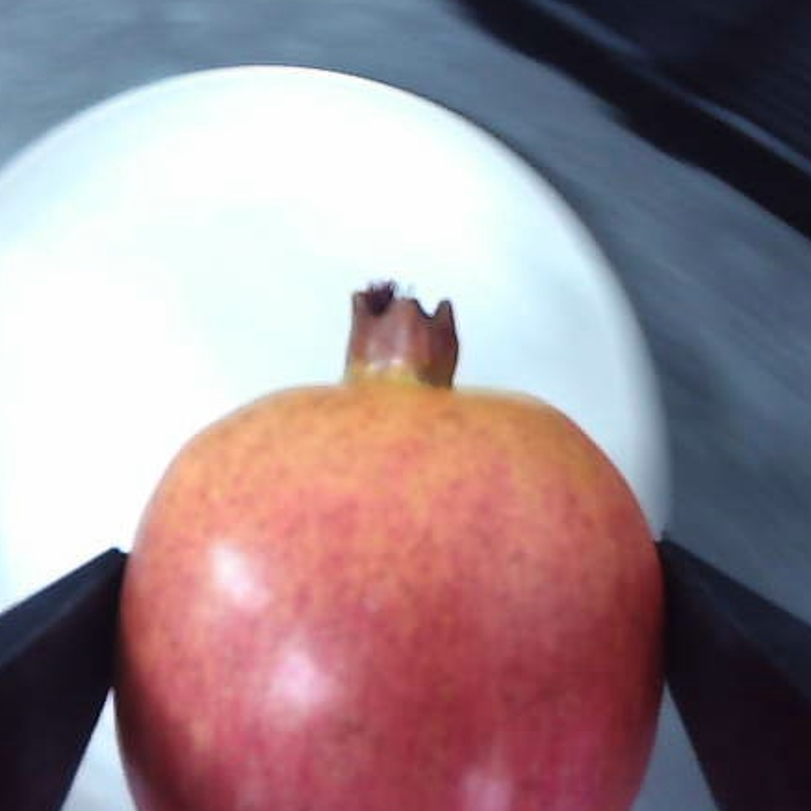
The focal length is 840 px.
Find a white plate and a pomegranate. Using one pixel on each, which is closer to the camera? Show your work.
White plate: pixel (156, 268), depth ≈ 24.2 cm
Pomegranate: pixel (392, 592), depth ≈ 8.9 cm
Compare the depths: 8.9 < 24.2
Closer: pomegranate
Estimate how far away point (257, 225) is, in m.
0.239
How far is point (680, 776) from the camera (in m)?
0.197
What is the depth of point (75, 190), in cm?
23.6
